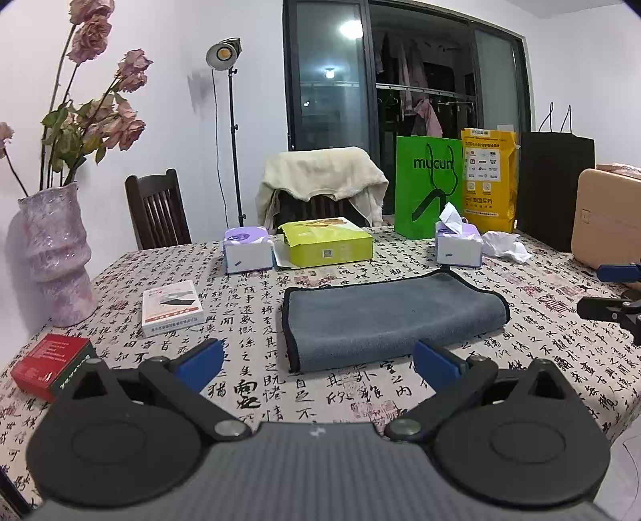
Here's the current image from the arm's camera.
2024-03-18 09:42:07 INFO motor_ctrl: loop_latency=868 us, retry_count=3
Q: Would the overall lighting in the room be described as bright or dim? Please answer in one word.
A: Bright
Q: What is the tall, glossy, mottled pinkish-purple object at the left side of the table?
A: It is a vase holding flowers.
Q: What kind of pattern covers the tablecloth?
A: The tablecloth is covered with dark and reddish script-like lettering on a pale background.
Q: Estimate the camera's range to the crumpled tissue at <505, 247>. Roughly is fine.
A: 0.59 metres
Q: From the viewpoint of this shot, is the table at <248, 385> under 0.38 metres away? True or false?
A: true
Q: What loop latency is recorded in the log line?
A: The recorded loop latency is 868 us.
